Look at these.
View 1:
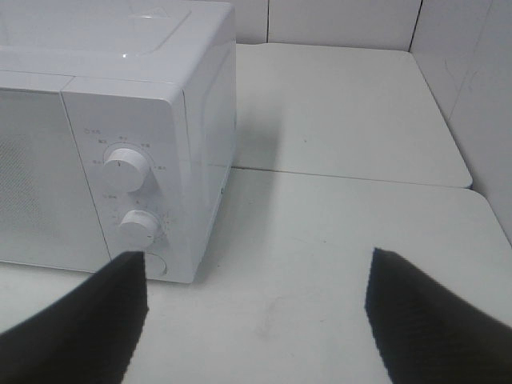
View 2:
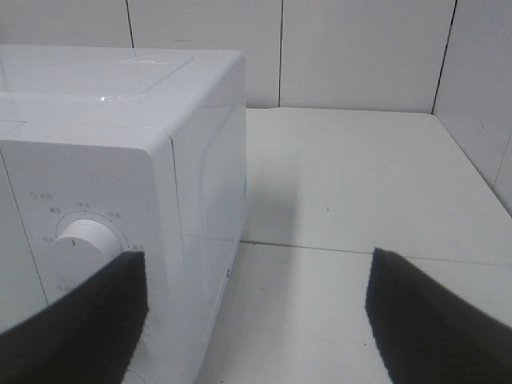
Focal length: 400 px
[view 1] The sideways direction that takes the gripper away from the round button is right.
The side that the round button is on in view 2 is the left.
